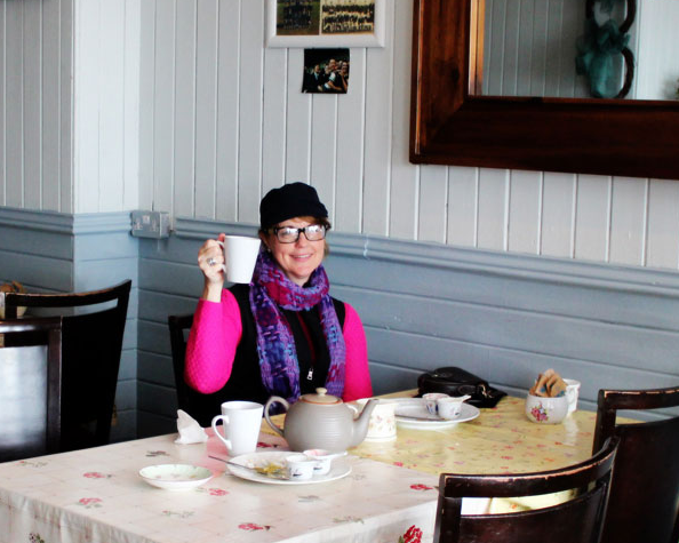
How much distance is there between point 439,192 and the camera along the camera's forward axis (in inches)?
129

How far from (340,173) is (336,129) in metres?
0.13

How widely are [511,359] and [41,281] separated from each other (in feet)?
5.70

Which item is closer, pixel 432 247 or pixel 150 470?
pixel 150 470

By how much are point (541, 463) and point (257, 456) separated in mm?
585

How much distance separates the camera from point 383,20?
3.35 m

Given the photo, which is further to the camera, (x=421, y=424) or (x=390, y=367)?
(x=390, y=367)

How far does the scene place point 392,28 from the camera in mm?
3337

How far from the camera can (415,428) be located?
2.69m

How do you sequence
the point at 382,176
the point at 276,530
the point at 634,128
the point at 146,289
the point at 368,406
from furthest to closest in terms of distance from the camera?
the point at 146,289
the point at 382,176
the point at 634,128
the point at 368,406
the point at 276,530

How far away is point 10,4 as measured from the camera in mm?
4078

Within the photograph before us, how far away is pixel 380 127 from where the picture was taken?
340cm

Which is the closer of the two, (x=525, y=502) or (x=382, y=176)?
(x=525, y=502)

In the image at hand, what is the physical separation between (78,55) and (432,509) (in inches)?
91.0

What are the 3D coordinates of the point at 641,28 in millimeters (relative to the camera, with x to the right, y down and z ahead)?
(711, -572, 2854)

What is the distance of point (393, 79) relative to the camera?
11.0 ft

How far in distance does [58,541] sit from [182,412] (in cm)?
52

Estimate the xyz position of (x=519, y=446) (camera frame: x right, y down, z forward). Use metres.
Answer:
(0.38, 0.37, 2.57)

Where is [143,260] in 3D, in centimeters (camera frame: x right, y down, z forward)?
(-66, -4, 410)

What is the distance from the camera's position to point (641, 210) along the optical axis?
291cm

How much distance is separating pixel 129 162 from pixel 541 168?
5.19ft

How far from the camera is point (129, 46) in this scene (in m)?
4.03

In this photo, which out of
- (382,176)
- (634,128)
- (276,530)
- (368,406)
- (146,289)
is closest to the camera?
(276,530)
